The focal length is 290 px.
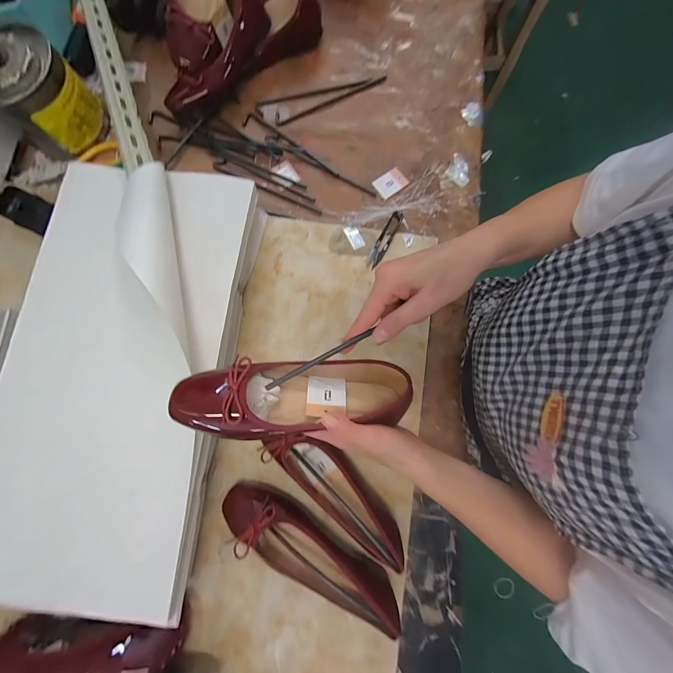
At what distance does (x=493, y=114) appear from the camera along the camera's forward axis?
1.432 m

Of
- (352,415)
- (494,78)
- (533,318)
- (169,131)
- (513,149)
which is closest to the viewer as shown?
(533,318)

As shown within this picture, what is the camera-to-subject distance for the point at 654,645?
0.205 m

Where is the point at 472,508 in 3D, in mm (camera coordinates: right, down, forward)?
(137, 173, 295)

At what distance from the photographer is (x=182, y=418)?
27.4 cm

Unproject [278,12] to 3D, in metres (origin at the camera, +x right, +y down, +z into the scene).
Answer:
(-0.100, -0.565, 0.510)

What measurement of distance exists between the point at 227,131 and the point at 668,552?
0.713 metres

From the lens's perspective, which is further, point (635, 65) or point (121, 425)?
point (635, 65)

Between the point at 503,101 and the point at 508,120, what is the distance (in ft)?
0.299

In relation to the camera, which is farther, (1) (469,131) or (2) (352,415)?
(1) (469,131)

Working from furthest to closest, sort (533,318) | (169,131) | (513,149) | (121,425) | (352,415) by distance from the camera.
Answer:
(513,149) > (169,131) > (121,425) > (352,415) > (533,318)

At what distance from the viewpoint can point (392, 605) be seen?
0.349 m

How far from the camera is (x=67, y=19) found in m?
0.514

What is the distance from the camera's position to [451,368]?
43.8 cm

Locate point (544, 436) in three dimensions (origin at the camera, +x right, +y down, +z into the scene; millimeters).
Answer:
(165, 80, 232)

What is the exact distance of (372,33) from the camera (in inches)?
22.33

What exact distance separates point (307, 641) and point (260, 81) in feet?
2.876

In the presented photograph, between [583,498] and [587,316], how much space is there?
131 millimetres

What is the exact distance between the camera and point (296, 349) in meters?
0.439

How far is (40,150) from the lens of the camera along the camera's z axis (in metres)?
0.491

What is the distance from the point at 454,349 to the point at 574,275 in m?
0.210

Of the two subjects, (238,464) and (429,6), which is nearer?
(238,464)

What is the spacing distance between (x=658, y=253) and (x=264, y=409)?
0.331 meters
